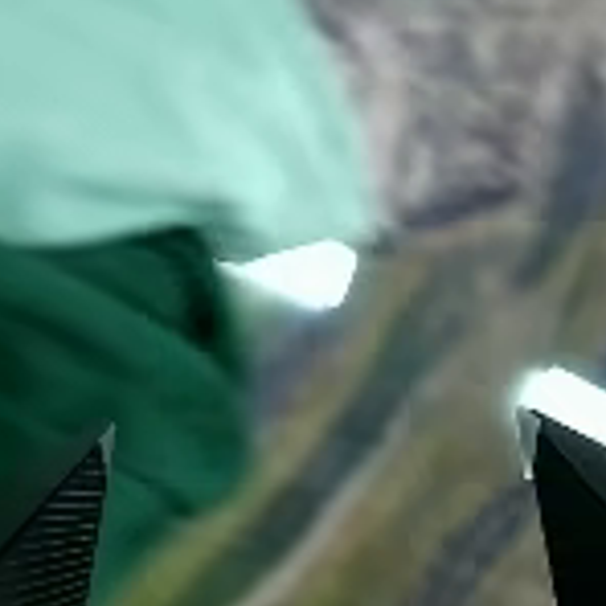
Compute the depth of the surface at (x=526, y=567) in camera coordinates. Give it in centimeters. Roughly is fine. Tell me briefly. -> Looks like 54 cm.
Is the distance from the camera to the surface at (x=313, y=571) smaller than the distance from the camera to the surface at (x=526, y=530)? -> yep
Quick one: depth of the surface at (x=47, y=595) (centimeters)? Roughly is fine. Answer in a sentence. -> It's 11 cm away.
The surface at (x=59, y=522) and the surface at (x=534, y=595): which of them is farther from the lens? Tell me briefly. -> Looks like the surface at (x=534, y=595).
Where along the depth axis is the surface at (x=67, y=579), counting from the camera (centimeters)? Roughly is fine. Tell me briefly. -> 12 cm from the camera.
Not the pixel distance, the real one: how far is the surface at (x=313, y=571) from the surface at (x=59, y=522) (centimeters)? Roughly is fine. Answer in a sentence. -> The distance is about 35 cm.
